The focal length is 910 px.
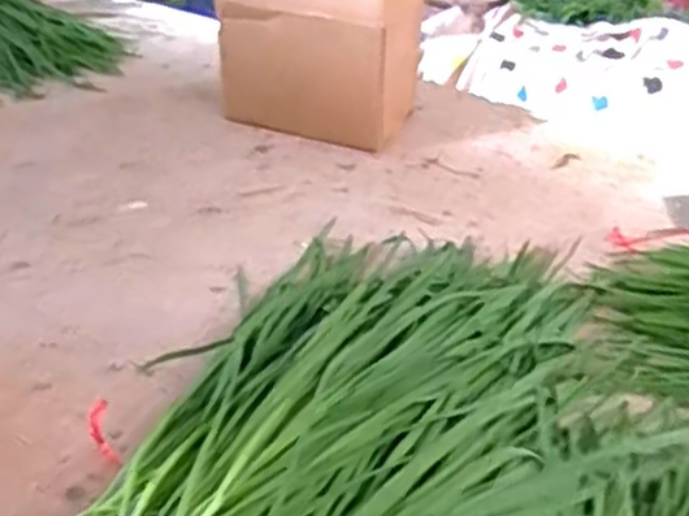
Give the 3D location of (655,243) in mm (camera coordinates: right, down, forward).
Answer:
(315, -14, 908)

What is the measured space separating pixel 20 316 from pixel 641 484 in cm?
55.4

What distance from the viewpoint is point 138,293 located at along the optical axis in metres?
0.861

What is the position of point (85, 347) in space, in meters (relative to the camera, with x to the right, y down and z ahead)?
(-0.226, 0.078, 0.799)

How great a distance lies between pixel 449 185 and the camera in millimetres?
1036

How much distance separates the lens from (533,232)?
3.094 ft

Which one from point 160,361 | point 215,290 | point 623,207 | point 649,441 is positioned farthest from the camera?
point 623,207

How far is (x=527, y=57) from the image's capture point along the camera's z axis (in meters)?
1.752

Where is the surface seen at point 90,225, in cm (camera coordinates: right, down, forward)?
(-26.9, -3.4, 97.0)

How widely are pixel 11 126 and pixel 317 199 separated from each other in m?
0.438

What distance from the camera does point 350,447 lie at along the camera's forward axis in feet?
1.969

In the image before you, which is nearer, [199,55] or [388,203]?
[388,203]

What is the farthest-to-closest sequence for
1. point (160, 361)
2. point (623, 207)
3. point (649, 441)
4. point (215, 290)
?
point (623, 207) > point (215, 290) > point (160, 361) > point (649, 441)

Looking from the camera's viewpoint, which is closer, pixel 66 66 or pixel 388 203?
pixel 388 203

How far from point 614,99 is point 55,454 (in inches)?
48.31

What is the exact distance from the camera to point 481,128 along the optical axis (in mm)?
1178

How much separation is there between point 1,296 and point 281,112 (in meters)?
0.422

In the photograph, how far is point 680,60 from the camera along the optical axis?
1661mm

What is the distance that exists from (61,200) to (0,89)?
14.45 inches

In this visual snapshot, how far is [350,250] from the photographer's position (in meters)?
0.919

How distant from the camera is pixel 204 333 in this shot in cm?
79.8

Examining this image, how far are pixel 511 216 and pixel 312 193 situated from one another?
221mm
